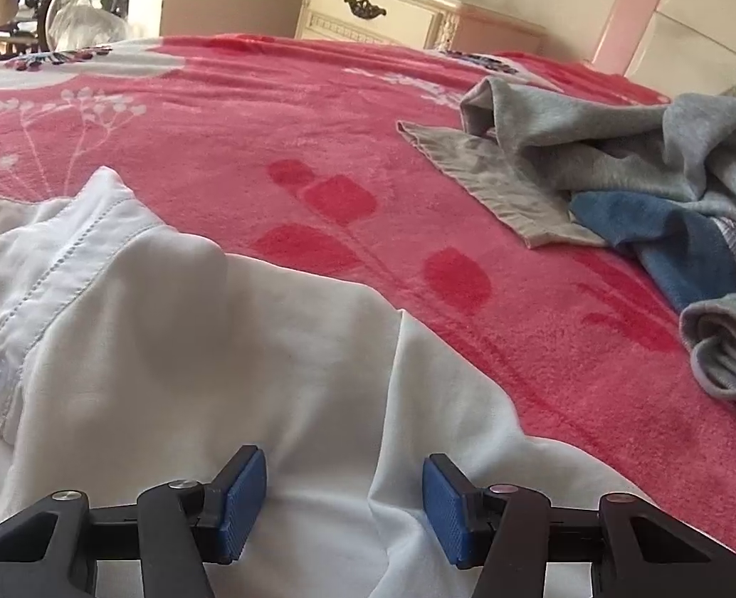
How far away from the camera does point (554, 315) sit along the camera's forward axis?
272 mm

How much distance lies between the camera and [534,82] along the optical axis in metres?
0.75

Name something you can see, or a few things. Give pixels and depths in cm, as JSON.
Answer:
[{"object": "pink floral blanket", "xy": [270, 156], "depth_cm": 33.8}, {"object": "white collared cotton shirt", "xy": [72, 369], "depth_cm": 14.1}]

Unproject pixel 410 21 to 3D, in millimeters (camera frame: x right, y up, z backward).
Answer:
(102, 640, -1109)

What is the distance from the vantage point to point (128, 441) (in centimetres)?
14.1

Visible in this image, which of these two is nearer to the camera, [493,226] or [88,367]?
[88,367]

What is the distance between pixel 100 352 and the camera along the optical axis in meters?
0.15

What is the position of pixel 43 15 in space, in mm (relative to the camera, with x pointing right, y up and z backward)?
(-1072, 990, -1371)

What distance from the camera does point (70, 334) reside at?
0.15 metres

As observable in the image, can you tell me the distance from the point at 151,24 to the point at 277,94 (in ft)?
3.97

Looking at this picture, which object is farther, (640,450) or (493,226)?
(493,226)

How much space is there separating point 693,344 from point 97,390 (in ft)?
0.99

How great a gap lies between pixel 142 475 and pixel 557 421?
159mm

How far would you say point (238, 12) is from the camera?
136.6 centimetres

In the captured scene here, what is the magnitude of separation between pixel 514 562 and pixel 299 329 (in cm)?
13.0

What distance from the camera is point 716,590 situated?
0.06 m

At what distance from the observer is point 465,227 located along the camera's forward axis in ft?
1.07

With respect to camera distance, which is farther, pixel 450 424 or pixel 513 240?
pixel 513 240
